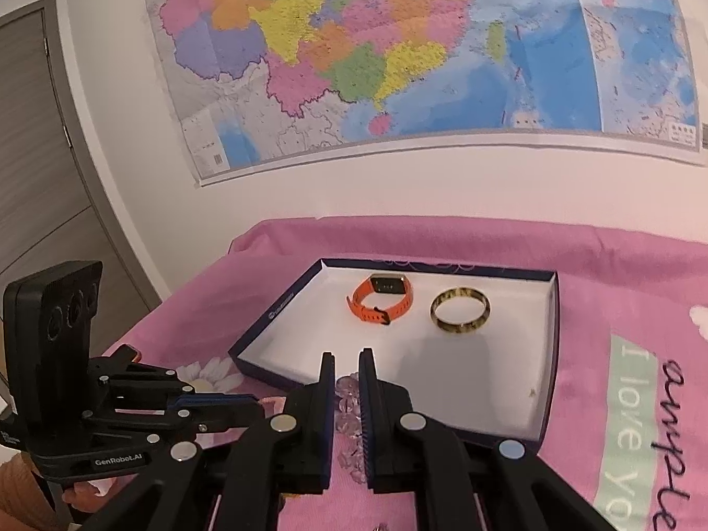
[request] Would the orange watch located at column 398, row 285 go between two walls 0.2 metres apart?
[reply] yes
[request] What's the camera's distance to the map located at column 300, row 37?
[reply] 0.354 metres
